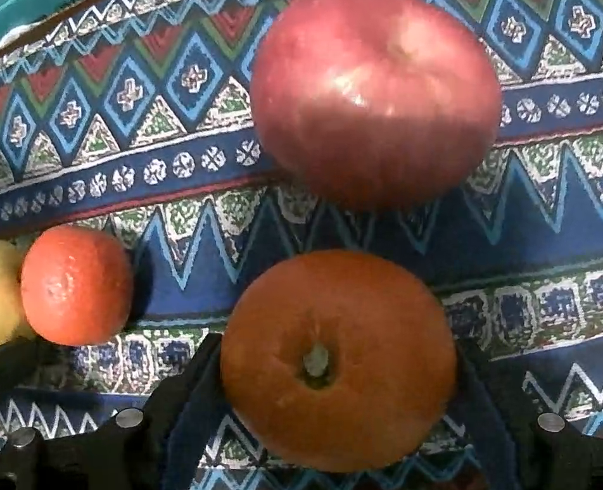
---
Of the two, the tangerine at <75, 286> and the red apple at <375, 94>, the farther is the tangerine.
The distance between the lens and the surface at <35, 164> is 16.9cm.
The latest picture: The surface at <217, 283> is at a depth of 14.7cm.
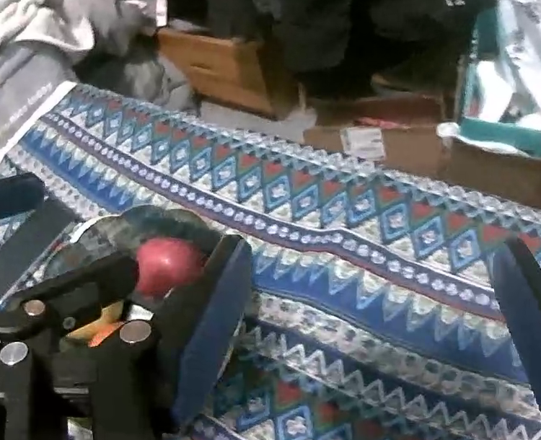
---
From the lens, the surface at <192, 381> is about 8.3cm away.
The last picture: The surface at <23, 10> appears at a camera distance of 61.6cm.
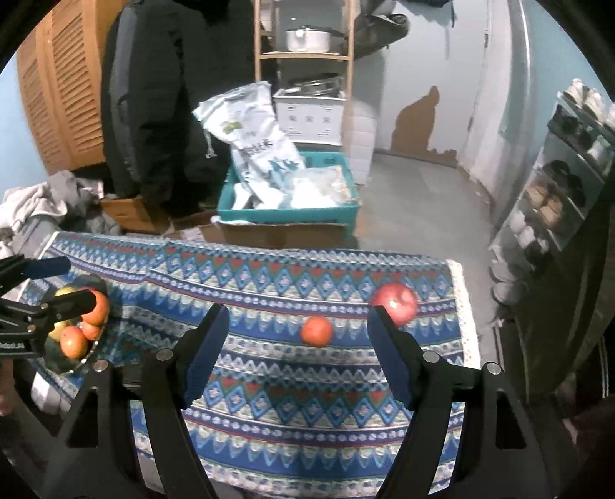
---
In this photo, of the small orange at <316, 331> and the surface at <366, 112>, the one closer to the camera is the small orange at <316, 331>.
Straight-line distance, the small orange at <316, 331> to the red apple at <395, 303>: 11.9cm.
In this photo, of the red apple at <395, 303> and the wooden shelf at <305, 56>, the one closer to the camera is the red apple.
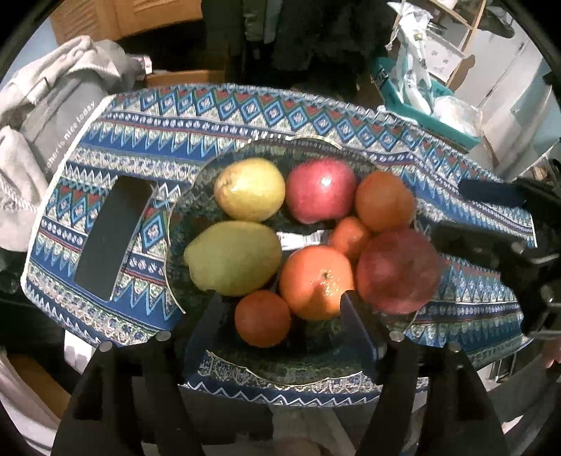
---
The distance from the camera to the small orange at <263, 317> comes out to 15.3cm.
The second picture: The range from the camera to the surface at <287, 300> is 39.5cm.
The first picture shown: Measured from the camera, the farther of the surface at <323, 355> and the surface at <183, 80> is the surface at <183, 80>.
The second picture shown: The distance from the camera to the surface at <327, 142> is 82.0cm.
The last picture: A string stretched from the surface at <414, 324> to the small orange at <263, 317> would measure 16.8cm.
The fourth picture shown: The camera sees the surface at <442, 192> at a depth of 26.6cm.
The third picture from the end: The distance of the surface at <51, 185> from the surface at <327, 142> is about 49.6cm.
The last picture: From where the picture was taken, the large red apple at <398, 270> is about 13.4cm away.
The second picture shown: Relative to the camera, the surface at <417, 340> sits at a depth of 35.5cm.
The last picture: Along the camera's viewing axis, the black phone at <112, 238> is 19.8cm out.
